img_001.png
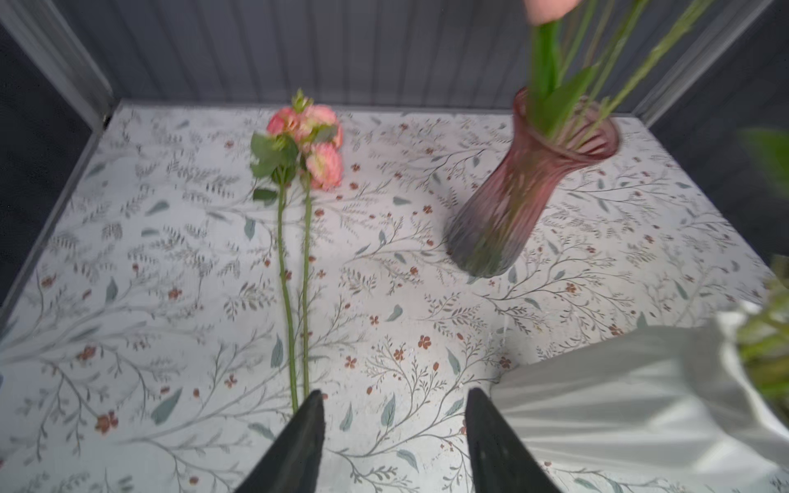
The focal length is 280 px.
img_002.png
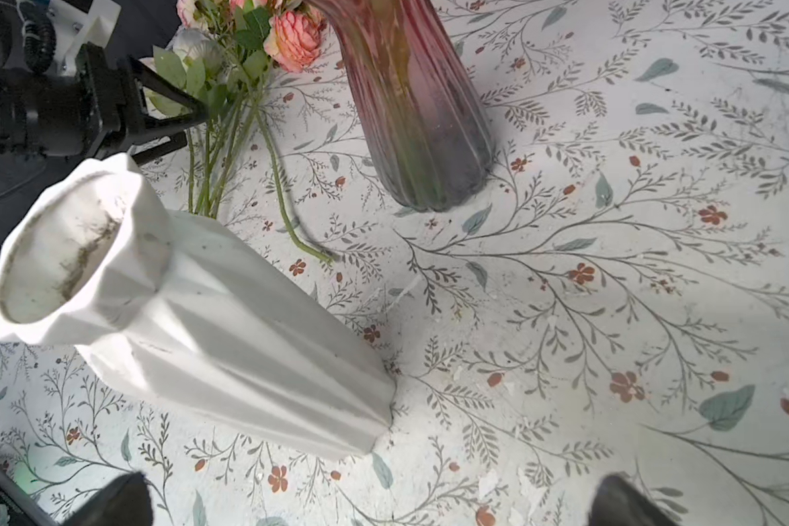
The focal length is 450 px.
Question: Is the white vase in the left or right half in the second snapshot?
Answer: left

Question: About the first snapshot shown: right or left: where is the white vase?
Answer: right

